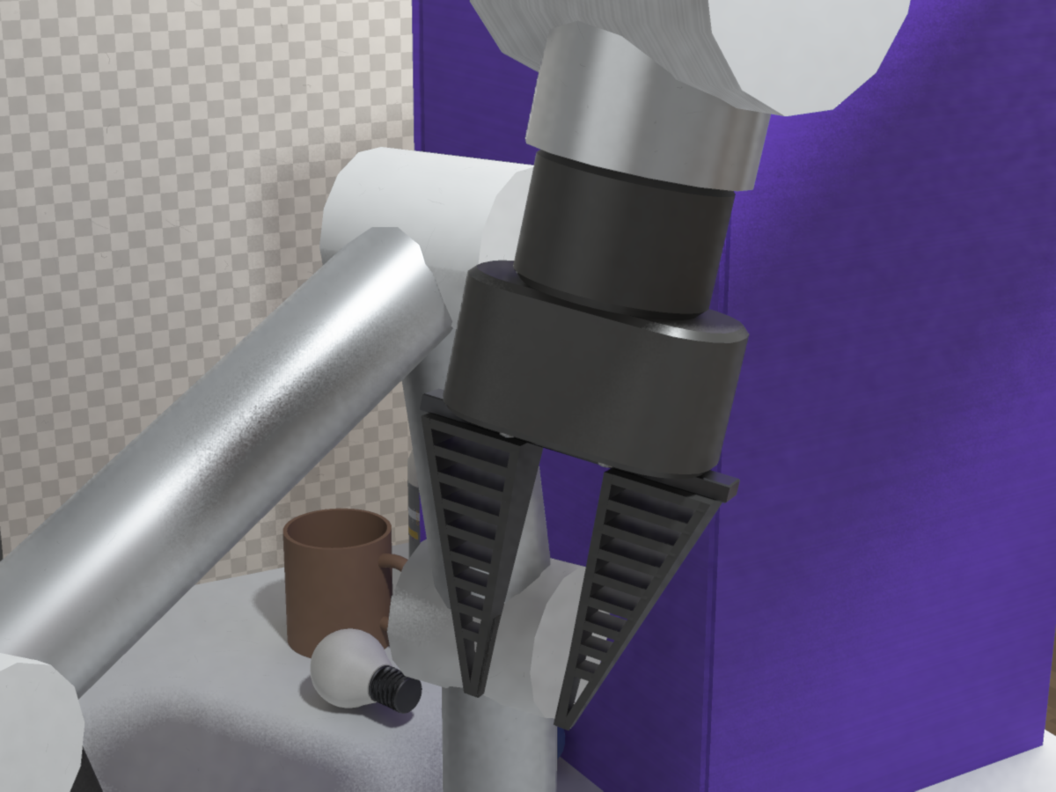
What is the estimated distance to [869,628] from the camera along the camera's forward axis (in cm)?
105.3

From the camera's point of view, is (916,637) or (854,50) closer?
(854,50)

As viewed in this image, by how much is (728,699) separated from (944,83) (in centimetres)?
35.7

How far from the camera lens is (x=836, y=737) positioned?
3.490 feet

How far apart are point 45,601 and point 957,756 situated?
65.9 cm

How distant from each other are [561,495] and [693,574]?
13.5cm

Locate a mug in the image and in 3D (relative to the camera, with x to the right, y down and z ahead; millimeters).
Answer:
(337, 575), at (-133, 125, 1260)

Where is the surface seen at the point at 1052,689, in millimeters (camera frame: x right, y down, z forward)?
(800, 448, 2758)

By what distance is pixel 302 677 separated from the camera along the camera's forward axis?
4.125 ft

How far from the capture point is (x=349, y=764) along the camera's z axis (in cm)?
114.4

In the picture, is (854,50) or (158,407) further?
(158,407)

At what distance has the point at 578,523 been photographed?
108.7 centimetres

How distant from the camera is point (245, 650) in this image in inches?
51.02

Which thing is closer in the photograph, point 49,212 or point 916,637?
point 916,637

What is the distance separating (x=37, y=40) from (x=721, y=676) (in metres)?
0.844

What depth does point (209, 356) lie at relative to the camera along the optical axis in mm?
1648

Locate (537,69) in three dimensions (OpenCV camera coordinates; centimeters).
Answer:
(0.3, -10.6, 58.7)

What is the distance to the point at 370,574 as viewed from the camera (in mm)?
1270
